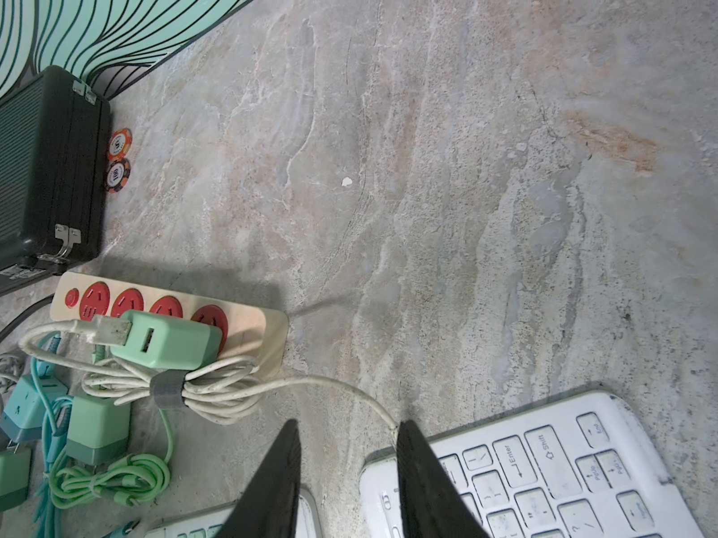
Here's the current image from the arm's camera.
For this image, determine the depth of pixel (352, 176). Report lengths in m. 0.244
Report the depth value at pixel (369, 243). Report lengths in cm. 22.7
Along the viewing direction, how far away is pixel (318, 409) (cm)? 20.9
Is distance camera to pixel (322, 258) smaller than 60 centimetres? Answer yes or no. Yes.
